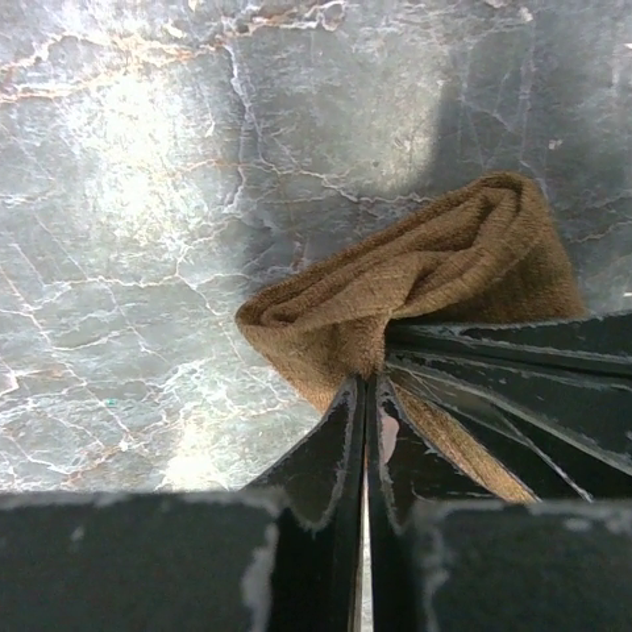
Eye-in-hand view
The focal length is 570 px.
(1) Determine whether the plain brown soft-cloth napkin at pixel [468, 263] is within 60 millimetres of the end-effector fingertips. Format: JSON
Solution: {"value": true}
